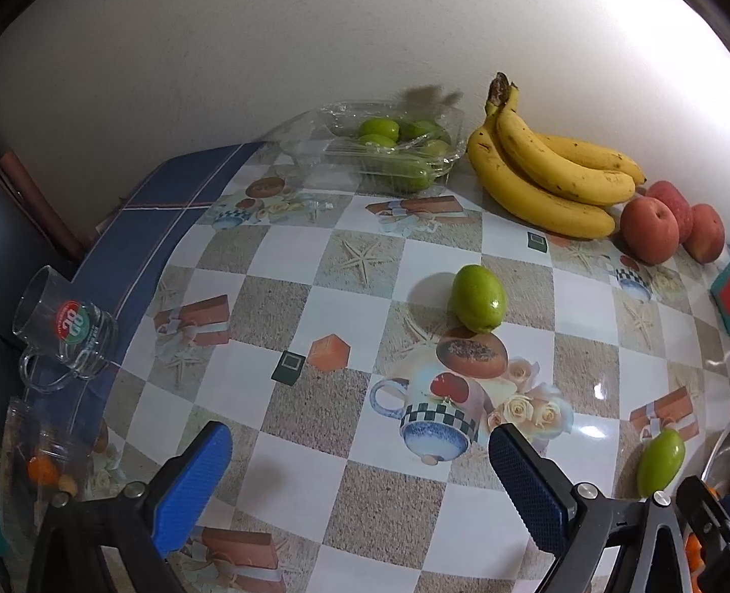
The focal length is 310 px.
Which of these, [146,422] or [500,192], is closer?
[146,422]

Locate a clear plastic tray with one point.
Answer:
[378,147]

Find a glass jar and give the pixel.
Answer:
(45,462)

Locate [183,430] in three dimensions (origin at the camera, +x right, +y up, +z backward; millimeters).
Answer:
(-147, -104, -201)

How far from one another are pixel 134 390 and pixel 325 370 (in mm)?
194

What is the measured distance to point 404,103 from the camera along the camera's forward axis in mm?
340

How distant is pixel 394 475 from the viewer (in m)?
0.173

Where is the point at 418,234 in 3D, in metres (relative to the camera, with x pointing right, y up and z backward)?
(0.048, 0.056, -0.274)

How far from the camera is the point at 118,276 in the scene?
1.043ft

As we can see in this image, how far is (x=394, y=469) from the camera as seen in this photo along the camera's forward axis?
0.576ft

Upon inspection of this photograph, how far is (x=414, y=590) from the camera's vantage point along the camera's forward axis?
0.126m

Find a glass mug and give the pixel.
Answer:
(67,326)

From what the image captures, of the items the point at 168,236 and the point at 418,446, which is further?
the point at 168,236

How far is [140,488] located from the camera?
0.055 meters

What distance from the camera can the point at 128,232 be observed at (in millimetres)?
370

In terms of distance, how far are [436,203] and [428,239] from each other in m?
0.057

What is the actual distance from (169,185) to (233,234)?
249 mm

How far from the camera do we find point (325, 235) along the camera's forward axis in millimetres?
285

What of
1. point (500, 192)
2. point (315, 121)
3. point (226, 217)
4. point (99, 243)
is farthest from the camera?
point (99, 243)

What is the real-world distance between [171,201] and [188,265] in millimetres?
181
